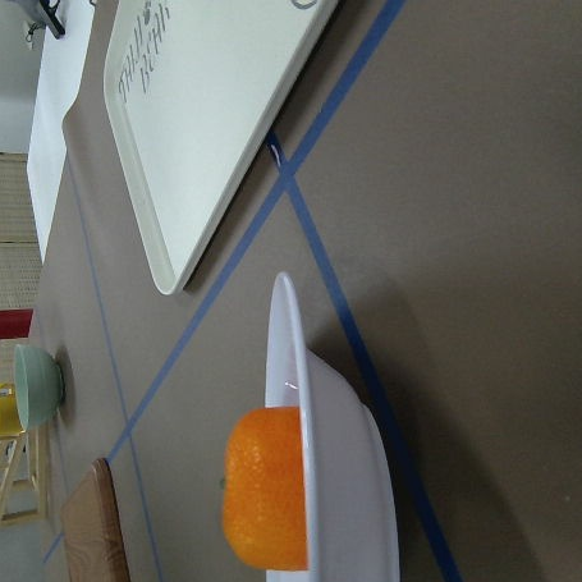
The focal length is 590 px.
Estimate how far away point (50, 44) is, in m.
1.343
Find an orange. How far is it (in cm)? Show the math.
Location: (262, 505)
Endpoints: (258, 410), (266, 568)
Apparent size = sqrt((266 - 258)^2 + (568 - 410)^2) = 158 px
Physical size: about 5.9 cm
Distance = focal length * physical size / apparent size = 590 * 5.9 / 158 = 22.0 cm
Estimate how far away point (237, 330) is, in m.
0.397
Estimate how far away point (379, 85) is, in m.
0.262
